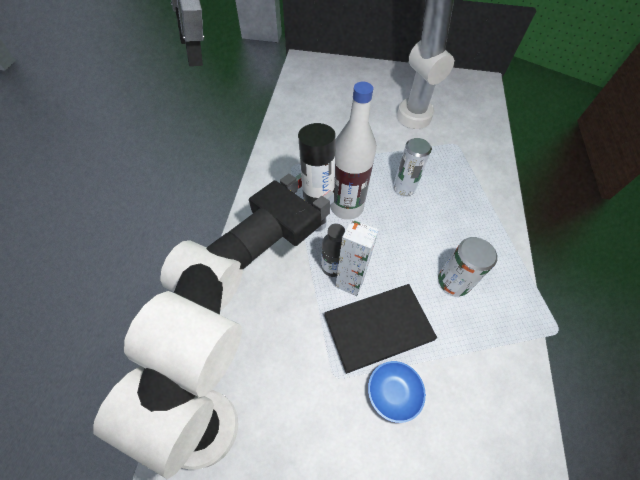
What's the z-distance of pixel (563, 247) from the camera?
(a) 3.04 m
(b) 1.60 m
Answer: b
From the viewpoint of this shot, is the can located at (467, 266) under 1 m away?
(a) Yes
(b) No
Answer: a
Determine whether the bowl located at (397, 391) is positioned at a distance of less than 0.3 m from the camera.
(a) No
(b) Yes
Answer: a
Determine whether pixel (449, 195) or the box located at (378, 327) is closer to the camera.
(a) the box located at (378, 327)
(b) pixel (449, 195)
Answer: a
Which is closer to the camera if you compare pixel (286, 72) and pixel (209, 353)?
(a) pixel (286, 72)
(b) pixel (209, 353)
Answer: b
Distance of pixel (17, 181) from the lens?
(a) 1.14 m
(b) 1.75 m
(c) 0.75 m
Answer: b
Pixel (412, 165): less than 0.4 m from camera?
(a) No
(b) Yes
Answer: a
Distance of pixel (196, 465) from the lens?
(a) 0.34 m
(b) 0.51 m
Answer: b
